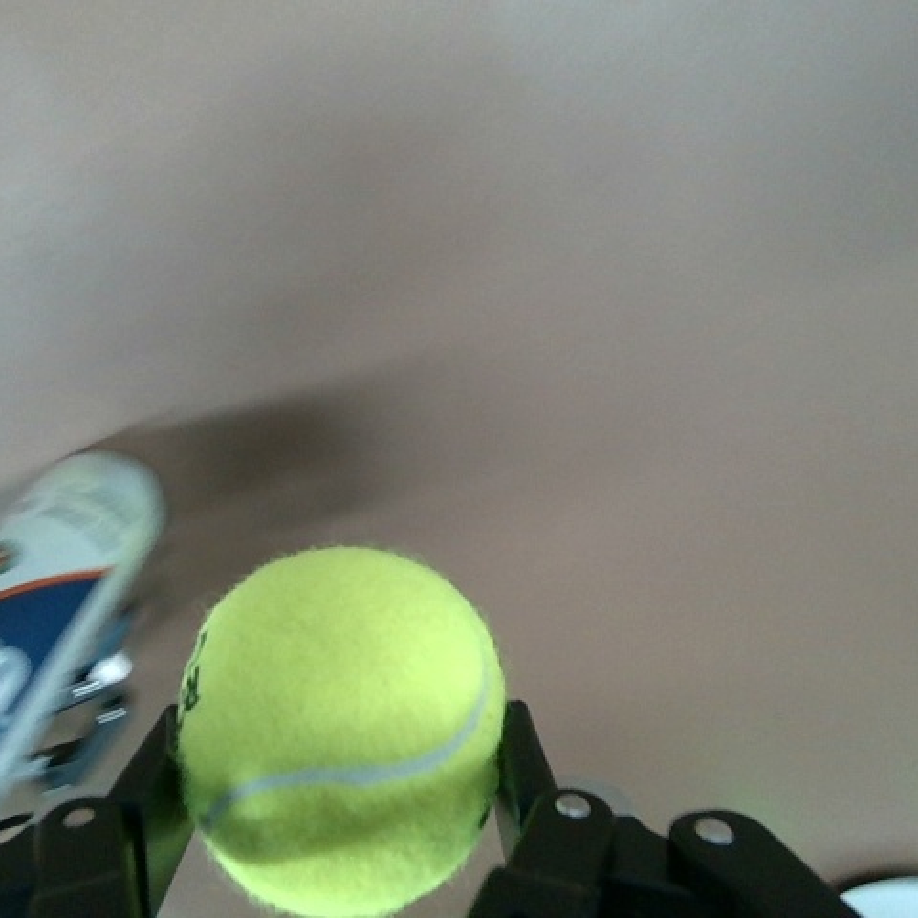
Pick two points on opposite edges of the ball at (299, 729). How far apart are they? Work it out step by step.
Real size: about 6.0 cm
Endpoints: (176, 721), (500, 744)
Apparent size = sqrt((500 - 176)^2 + (744 - 721)^2) = 325 px
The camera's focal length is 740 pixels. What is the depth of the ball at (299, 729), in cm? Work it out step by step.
Distance from the camera = focal length * real size / apparent size = 740 * 6.0 / 325 = 13.7 cm
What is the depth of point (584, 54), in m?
0.314
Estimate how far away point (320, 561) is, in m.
0.154
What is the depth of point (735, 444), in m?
0.404
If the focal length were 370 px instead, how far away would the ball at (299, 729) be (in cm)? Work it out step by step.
Distance from the camera = focal length * real size / apparent size = 370 * 6.0 / 325 = 6.8 cm
